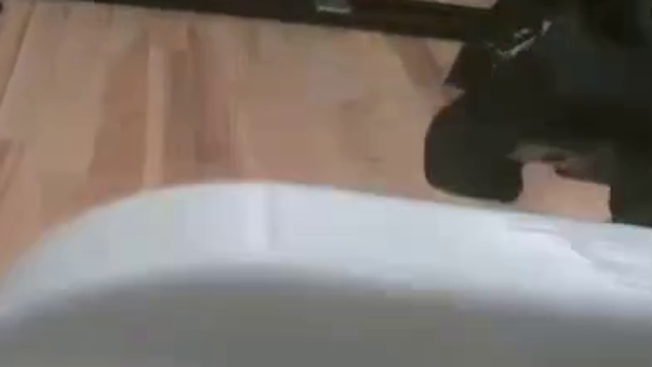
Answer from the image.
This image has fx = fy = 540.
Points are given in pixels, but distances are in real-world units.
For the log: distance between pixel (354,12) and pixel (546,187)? roughly 34.3 cm
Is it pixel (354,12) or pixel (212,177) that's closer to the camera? pixel (212,177)
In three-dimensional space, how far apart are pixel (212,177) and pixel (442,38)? roughly 45.9 cm
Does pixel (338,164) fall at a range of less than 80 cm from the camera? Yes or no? yes
